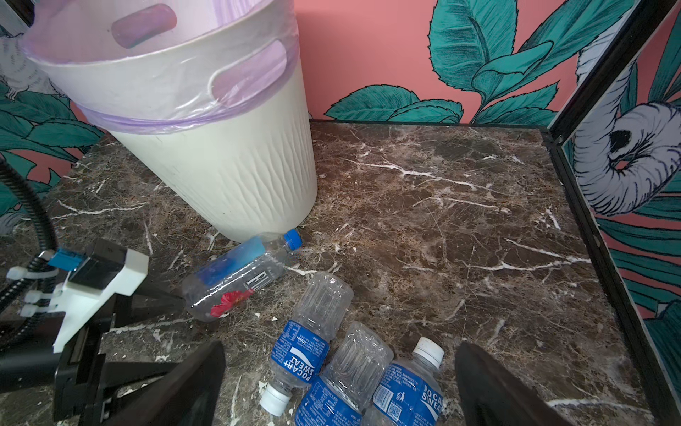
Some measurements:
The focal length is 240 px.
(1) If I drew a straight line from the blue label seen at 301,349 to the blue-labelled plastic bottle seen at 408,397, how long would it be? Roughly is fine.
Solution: 123 millimeters.
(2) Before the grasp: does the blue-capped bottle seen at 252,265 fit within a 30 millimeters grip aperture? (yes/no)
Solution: No.
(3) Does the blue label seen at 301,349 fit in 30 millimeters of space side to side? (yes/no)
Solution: No.
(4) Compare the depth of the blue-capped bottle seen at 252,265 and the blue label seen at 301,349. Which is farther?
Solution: The blue-capped bottle.
